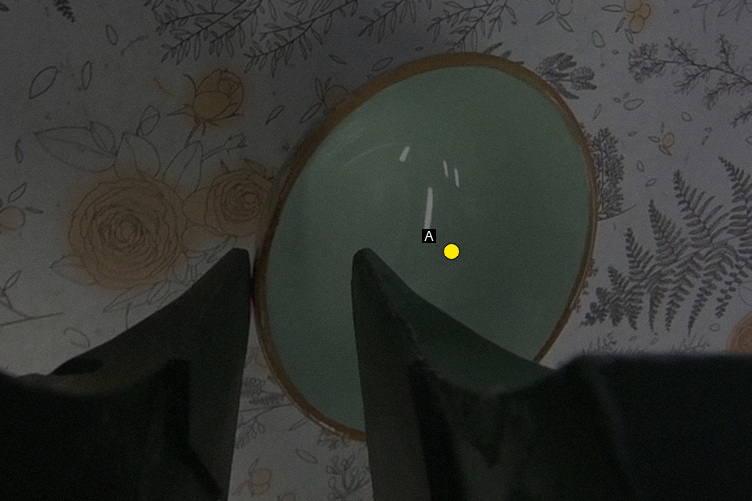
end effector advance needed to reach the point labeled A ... 1.1 inches
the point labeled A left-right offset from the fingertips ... right: 2.0 inches
